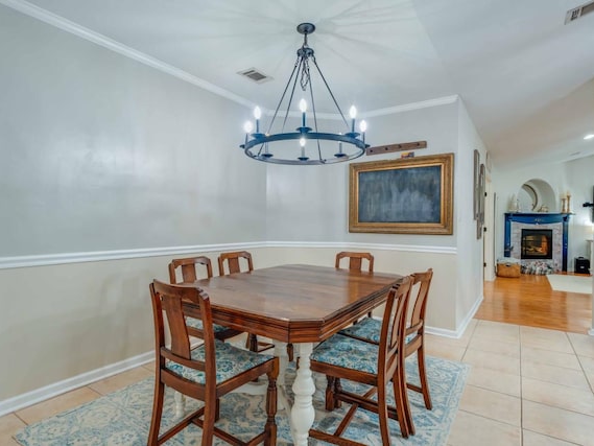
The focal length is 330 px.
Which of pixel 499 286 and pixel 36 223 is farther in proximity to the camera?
pixel 499 286

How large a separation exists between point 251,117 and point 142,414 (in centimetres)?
306

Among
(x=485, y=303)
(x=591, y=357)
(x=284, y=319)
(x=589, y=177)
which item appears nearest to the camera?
(x=284, y=319)

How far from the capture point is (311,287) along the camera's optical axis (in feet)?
6.91

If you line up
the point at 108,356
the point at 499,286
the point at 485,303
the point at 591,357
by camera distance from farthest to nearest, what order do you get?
1. the point at 499,286
2. the point at 485,303
3. the point at 591,357
4. the point at 108,356

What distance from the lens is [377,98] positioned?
364 centimetres

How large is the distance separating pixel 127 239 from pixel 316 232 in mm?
2265

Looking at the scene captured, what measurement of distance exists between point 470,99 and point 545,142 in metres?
3.52

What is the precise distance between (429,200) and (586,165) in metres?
8.34

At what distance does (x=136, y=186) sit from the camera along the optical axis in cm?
267

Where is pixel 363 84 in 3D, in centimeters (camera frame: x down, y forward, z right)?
(-137, 327, 65)

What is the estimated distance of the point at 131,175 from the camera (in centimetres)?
264

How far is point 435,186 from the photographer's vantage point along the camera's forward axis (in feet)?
11.9

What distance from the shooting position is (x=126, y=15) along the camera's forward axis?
2153mm

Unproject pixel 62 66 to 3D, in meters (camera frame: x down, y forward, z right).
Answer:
(-1.09, 2.22, -1.64)

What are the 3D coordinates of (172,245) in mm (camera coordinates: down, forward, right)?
(212, 2973, -1146)

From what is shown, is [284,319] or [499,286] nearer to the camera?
[284,319]

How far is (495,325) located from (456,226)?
1.43 metres

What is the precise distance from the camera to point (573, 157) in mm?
8295

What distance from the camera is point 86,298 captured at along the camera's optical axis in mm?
2351

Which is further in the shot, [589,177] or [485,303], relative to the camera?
[589,177]

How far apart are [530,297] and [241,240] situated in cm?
497

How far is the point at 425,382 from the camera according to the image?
215cm
